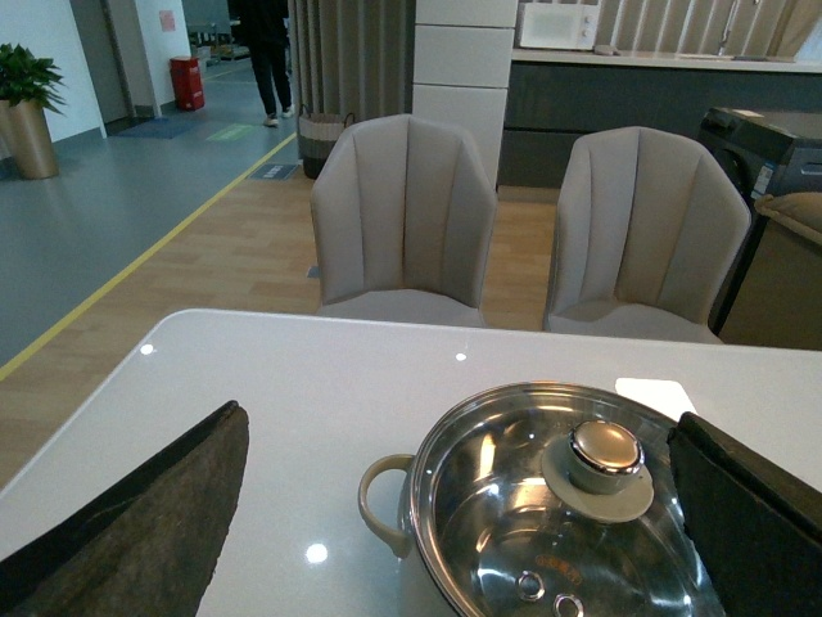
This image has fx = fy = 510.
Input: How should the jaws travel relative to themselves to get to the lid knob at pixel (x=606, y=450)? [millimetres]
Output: 112 right, 158 down, 151 forward
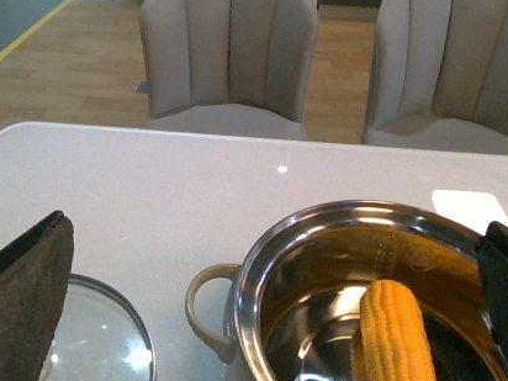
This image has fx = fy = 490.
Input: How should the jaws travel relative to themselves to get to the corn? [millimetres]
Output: 110 right, 231 down, 137 forward
